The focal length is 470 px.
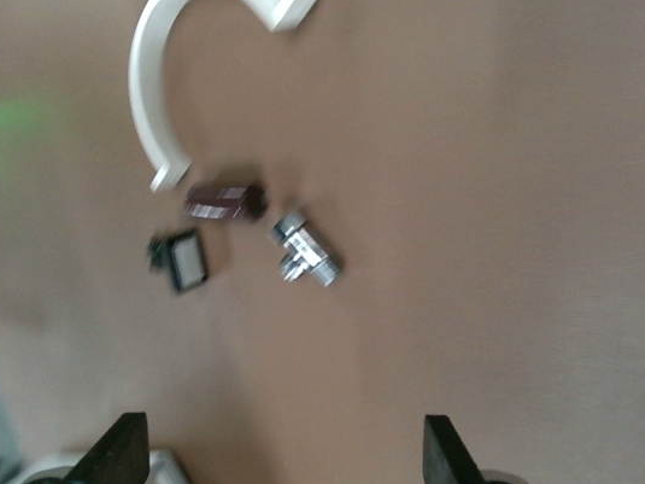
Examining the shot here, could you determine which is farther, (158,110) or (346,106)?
(158,110)

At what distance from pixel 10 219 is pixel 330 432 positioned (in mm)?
481

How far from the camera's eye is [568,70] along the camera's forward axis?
0.791 ft

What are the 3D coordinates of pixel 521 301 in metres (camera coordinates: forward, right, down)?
(0.289, 0.123, 0.037)

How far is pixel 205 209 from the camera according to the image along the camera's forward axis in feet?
1.190

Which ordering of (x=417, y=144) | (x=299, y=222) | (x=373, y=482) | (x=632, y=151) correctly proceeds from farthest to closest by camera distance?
(x=373, y=482)
(x=299, y=222)
(x=417, y=144)
(x=632, y=151)

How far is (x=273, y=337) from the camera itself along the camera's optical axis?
0.409 m

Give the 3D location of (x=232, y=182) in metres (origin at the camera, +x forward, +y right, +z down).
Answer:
(0.377, -0.073, -0.047)

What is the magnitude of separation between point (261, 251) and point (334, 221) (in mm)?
78

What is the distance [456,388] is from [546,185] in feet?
0.510

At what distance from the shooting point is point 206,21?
1.120 feet

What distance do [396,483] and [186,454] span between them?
0.284 m

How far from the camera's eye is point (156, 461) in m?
0.539

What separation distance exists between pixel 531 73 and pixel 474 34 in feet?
0.121

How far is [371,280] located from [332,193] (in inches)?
2.71

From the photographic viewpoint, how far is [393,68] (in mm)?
285

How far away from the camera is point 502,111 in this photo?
10.32 inches

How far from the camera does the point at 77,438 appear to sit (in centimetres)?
69.8

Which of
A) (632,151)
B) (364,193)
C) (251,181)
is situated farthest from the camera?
(251,181)

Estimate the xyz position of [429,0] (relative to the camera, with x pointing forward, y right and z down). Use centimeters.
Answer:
(26.3, 5.9, -13.3)

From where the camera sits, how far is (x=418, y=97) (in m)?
0.283

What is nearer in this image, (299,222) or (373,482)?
(299,222)

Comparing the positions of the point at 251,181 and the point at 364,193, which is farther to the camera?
the point at 251,181
